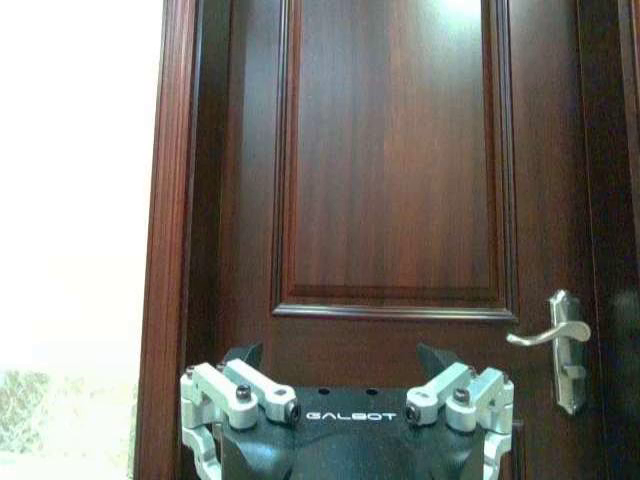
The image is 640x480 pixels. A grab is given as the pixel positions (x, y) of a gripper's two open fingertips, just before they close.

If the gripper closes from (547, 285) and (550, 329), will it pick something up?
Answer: No

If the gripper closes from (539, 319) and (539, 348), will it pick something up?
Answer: Yes

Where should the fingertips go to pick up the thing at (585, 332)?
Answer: [[537, 318], [541, 349]]

